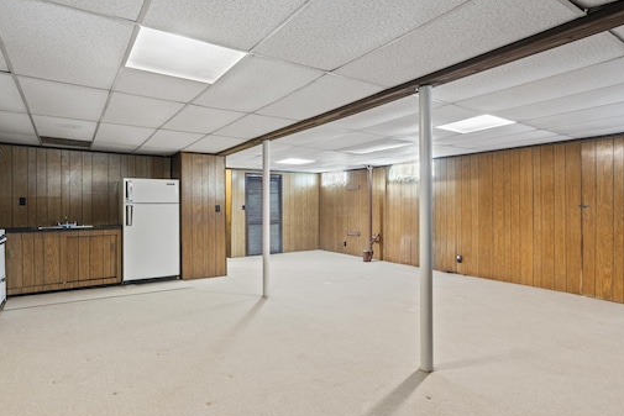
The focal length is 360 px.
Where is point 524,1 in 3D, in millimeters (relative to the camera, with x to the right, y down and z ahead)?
(1026, -1000, 1827)

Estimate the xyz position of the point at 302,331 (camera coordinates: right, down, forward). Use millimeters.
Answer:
(-107, 1247, 3644)

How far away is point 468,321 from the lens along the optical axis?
13.3 feet

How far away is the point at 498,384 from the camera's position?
2642 mm

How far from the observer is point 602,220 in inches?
204

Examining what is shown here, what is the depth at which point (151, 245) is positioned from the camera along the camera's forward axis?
227 inches

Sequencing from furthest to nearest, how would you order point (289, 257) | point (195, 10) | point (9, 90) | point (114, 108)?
1. point (289, 257)
2. point (114, 108)
3. point (9, 90)
4. point (195, 10)

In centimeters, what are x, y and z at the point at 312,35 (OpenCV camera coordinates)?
(0, -100, 212)

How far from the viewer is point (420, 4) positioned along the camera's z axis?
1828 mm

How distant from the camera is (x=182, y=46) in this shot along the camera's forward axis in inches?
90.9

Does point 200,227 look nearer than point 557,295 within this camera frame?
No

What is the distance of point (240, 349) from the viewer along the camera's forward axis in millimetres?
3132

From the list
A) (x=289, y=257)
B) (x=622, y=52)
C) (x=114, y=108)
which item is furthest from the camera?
(x=289, y=257)

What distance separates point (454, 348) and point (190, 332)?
8.13ft

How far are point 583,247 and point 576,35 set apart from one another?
4384mm

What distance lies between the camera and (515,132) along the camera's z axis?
16.1ft

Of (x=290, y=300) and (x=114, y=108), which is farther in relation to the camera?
(x=290, y=300)

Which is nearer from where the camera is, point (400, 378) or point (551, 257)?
point (400, 378)

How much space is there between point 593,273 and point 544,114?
8.96ft

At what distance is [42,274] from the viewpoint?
4.90m

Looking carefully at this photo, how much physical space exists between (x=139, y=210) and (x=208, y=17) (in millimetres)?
4466

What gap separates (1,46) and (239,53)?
146cm

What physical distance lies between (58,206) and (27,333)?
2922 millimetres
